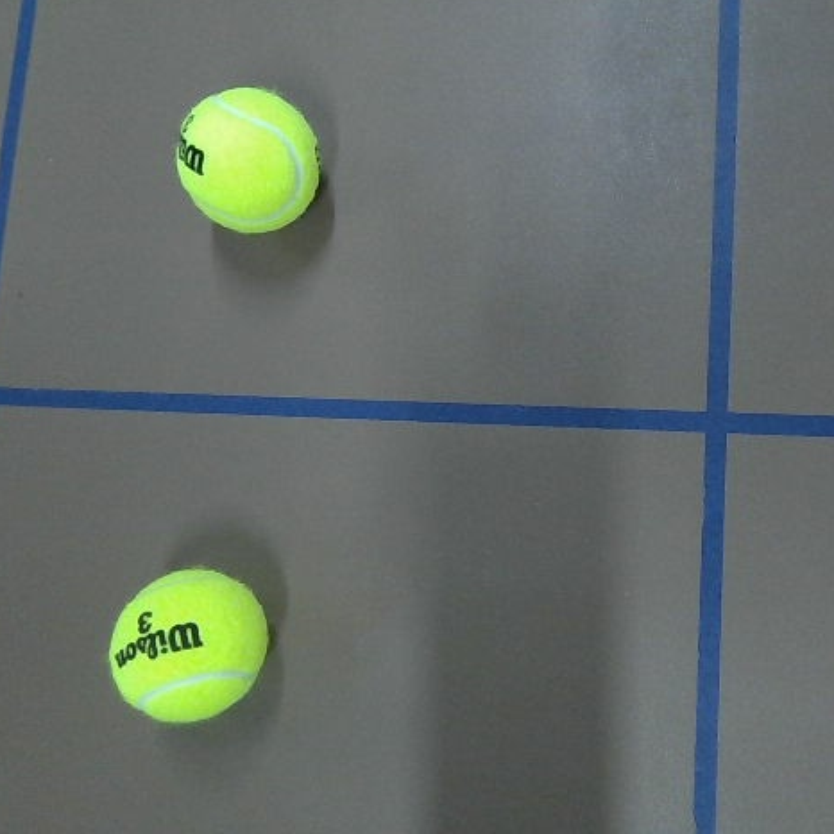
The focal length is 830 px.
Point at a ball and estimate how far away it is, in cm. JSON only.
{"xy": [247, 158], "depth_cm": 38.1}
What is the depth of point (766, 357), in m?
0.396
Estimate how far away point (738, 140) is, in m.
0.409
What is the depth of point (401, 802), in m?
0.400
